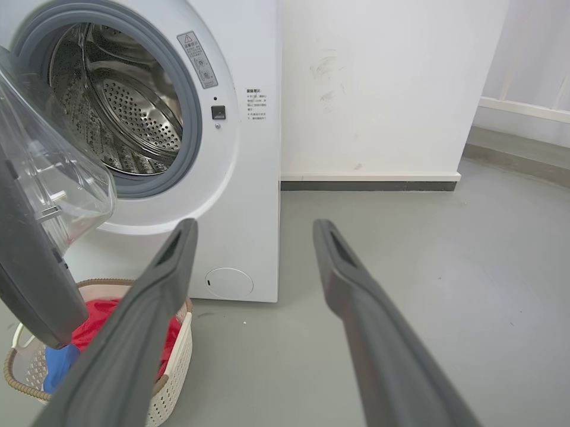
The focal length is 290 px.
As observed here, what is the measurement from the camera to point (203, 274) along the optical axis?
2.147ft

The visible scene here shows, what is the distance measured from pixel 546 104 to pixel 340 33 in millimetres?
1148

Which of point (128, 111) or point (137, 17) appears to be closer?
point (137, 17)

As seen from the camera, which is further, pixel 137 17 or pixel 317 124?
pixel 317 124

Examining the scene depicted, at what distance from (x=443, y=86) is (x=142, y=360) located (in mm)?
1183

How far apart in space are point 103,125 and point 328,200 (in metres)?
0.82

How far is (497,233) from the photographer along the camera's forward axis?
3.305 ft

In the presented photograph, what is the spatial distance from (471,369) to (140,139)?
3.363ft

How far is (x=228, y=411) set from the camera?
1.754ft

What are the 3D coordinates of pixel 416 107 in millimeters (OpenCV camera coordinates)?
(443, -362, 1038)

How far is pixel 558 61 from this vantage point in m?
1.32

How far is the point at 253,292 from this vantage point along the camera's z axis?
68.7cm

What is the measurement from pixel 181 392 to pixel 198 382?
3.6cm

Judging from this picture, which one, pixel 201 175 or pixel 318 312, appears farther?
pixel 318 312

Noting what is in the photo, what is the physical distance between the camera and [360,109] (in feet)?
3.39

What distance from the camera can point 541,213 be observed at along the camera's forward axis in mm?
1102

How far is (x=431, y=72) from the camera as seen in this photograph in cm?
97.9

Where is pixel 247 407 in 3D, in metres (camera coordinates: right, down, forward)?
(-0.070, 0.365, 0.544)

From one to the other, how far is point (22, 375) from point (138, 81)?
74.4 cm

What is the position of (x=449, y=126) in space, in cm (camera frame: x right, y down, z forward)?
(57.1, -30.9, 108.1)

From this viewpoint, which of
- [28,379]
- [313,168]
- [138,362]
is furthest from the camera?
[313,168]

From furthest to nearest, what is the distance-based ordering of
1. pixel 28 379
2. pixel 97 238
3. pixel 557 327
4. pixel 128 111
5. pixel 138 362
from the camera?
pixel 128 111 > pixel 557 327 > pixel 97 238 > pixel 28 379 > pixel 138 362

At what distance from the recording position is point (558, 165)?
4.301ft
